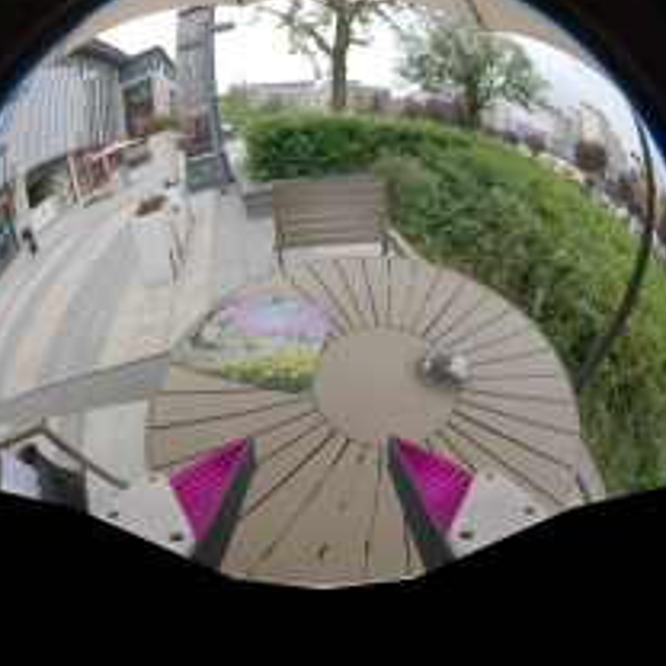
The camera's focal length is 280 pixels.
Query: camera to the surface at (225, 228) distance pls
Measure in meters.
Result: 2.86 meters
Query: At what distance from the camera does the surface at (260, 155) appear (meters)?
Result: 2.84 meters
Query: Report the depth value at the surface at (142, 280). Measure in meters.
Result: 2.14 meters
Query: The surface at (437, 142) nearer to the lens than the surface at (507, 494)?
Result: No
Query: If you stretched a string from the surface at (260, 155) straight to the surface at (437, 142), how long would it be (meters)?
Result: 2.46 meters
